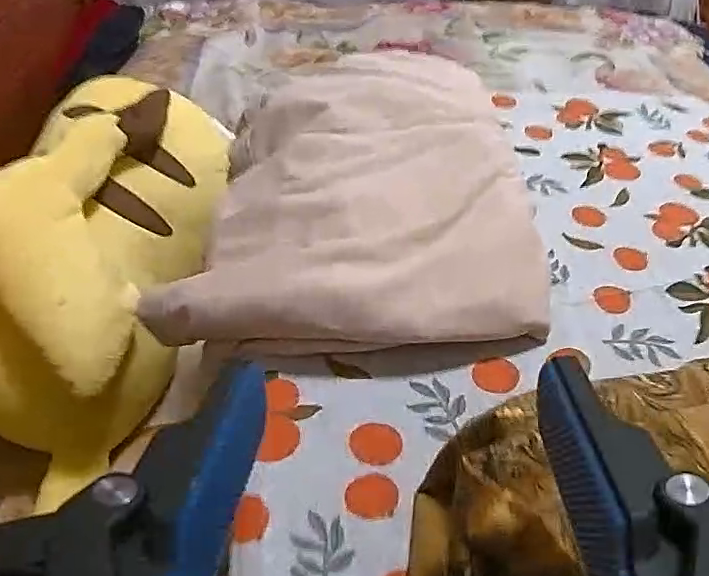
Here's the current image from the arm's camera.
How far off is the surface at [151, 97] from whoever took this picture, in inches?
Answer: 21.7 in
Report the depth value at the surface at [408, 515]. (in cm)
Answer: 21.6 cm
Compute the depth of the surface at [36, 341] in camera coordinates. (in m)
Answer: 0.389 m
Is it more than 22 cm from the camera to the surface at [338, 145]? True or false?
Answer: true
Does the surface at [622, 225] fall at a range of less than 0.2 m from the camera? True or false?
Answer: false
